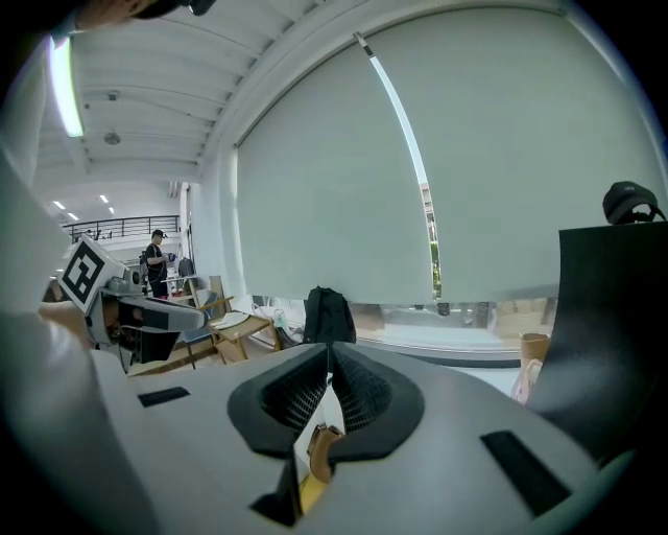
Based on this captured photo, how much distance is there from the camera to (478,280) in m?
0.503

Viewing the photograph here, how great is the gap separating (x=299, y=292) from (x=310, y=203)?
642mm

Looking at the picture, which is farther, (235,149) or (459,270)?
(235,149)

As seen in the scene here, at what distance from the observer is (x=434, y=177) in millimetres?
560

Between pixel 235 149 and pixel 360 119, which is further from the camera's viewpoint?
pixel 235 149

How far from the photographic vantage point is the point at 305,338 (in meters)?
0.920

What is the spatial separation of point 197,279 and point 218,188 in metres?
2.176

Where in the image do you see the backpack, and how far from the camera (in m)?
(329,315), 0.907 m

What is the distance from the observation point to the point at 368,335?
1.091 m

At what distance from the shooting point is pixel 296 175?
1029 millimetres

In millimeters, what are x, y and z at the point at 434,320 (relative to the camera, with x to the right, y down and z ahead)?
(812, 448, 1087)

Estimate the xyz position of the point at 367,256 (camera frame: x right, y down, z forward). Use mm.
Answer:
(188, -40, 825)

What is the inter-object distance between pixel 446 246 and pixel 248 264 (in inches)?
65.83

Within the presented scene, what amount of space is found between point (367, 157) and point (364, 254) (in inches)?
20.61

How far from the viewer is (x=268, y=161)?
119.7cm

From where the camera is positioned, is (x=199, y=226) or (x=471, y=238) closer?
(x=471, y=238)

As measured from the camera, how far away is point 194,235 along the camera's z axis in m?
2.563

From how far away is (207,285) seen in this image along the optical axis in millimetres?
2213
